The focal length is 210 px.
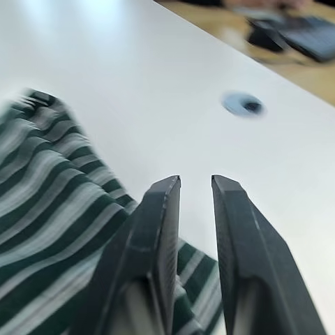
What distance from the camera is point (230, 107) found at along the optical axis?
0.913 ft

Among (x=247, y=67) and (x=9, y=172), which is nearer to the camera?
(x=9, y=172)

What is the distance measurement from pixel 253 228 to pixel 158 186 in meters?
0.038

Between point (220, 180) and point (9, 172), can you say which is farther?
point (9, 172)

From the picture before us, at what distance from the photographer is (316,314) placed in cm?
4.3

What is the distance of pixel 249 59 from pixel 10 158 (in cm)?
39.1

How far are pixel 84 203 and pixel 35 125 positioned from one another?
0.111 m

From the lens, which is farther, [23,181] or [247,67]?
[247,67]

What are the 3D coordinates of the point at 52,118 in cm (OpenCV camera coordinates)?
(-11.5, -4.9, 23.0)

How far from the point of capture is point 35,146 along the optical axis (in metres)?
0.195

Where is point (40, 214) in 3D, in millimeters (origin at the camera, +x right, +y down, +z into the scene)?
(-89, 34, 159)

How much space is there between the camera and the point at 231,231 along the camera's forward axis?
0.059 metres

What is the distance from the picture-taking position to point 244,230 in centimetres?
5.9

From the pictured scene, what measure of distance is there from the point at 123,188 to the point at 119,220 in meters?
0.033

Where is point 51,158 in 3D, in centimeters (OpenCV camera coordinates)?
(-9.4, -0.7, 18.5)

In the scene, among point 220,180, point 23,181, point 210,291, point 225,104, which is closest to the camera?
point 220,180

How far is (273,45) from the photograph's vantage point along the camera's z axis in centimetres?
44.2

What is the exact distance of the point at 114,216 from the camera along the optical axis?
0.154m

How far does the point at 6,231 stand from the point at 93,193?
60 millimetres

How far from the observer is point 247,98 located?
29.6cm

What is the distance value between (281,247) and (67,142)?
20.3 cm

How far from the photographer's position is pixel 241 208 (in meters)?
0.066

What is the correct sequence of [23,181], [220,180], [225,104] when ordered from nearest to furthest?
[220,180] → [23,181] → [225,104]
